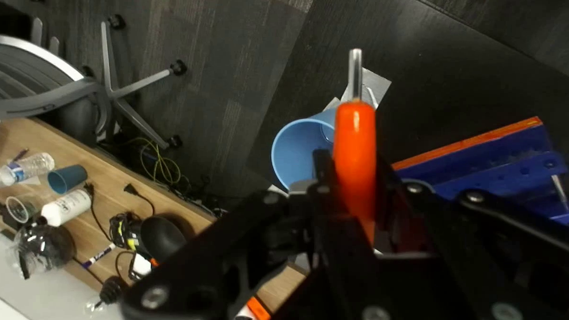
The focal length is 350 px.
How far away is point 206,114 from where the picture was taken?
5.157 feet

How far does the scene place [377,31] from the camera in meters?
0.450

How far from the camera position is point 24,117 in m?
1.112

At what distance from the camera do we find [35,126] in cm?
110.9

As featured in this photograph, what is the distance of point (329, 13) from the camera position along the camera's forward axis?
466mm

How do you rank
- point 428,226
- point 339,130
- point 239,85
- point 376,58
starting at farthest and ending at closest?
point 239,85
point 376,58
point 339,130
point 428,226

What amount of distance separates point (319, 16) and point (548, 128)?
320 millimetres

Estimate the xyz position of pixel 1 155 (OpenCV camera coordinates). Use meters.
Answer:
(-0.970, -0.015, 1.224)

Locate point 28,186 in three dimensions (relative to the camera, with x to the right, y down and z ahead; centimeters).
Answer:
(-86.3, 9.1, 120.1)

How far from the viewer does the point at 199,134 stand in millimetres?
1626

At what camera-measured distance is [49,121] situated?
1.203 m

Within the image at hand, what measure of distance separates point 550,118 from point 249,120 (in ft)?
3.887

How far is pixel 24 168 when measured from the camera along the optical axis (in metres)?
1.056

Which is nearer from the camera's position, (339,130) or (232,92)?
(339,130)

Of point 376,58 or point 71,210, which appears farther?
point 71,210

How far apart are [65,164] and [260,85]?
2.408ft

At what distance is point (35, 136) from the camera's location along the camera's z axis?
3.685 ft

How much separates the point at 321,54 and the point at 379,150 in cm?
15.9

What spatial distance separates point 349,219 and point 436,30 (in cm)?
40.4

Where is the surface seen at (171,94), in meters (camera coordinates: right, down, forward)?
(-0.514, -0.299, 1.612)

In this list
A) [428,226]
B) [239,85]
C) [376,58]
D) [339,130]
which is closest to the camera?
[428,226]

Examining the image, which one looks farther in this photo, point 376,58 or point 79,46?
point 79,46

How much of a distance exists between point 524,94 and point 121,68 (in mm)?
1690
